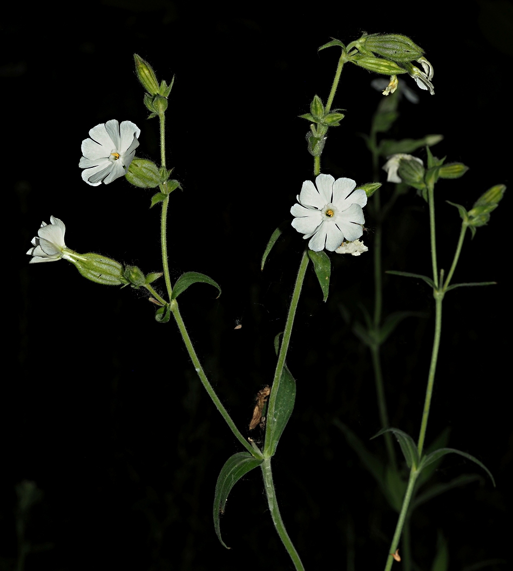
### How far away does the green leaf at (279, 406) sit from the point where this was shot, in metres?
approx. 0.32 m

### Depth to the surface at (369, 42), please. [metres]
approx. 0.31 m

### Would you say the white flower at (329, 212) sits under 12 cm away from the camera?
nope

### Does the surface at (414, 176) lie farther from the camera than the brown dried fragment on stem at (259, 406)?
yep

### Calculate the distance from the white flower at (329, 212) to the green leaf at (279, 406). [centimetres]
approx. 8 cm

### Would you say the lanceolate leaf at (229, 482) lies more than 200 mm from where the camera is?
yep

